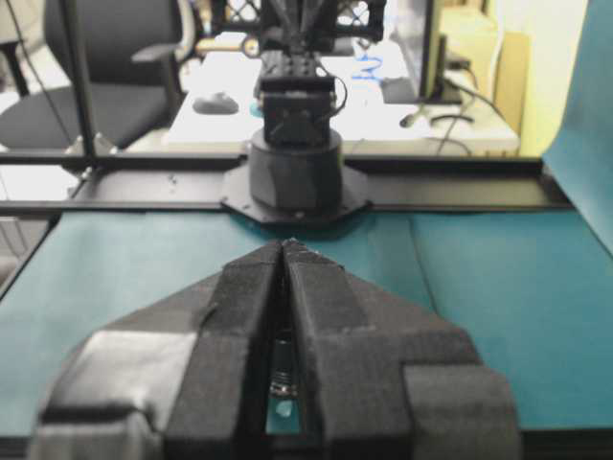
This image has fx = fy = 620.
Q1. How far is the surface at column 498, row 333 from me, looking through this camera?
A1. That's 23.7 in.

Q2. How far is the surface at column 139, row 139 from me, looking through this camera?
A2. That's 71.0 in.

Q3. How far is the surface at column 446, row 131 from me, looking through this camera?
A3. That's 43.3 in.

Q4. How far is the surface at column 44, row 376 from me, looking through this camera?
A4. That's 21.4 in.

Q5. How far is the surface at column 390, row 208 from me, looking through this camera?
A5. That's 32.5 in.

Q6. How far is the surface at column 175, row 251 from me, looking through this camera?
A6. That's 28.6 in.

